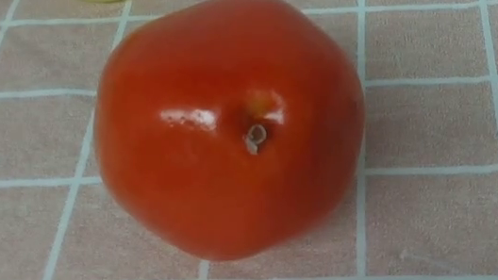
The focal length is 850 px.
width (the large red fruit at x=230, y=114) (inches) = 3
